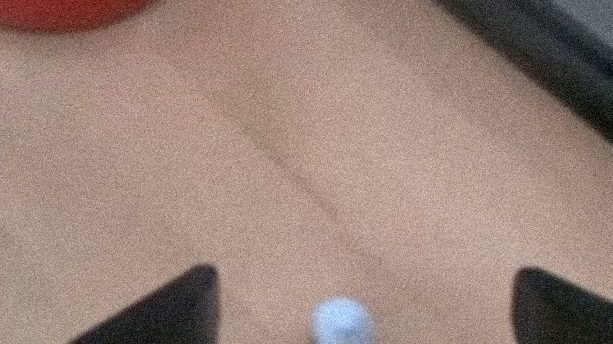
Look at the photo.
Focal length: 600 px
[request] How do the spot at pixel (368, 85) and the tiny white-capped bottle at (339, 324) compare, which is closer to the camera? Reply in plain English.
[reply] Measured from the camera, the closer of the spot at pixel (368, 85) and the tiny white-capped bottle at (339, 324) is the tiny white-capped bottle at (339, 324).
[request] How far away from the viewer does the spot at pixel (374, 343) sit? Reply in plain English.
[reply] Relative to the camera, the spot at pixel (374, 343) sits at a depth of 8.4 inches.
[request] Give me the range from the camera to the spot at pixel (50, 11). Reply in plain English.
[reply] In camera coordinates, the spot at pixel (50, 11) has a depth of 9.8 inches.
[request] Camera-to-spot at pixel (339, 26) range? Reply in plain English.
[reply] The camera sees the spot at pixel (339, 26) at a depth of 10.3 inches.
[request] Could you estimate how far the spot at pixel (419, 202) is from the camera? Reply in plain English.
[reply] From the lens, the spot at pixel (419, 202) is about 9.1 inches away.
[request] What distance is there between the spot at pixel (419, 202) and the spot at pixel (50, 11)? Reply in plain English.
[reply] The segment joining the spot at pixel (419, 202) and the spot at pixel (50, 11) has a length of 6.6 inches.
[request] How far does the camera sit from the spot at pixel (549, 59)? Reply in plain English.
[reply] Seen from the camera, the spot at pixel (549, 59) lies at a depth of 9.5 inches.
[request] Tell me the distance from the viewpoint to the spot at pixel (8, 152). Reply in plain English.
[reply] In camera coordinates, the spot at pixel (8, 152) has a depth of 9.7 inches.
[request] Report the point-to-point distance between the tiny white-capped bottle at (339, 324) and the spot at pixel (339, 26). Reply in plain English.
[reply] A straight line from the tiny white-capped bottle at (339, 324) to the spot at pixel (339, 26) would be 5.2 inches long.
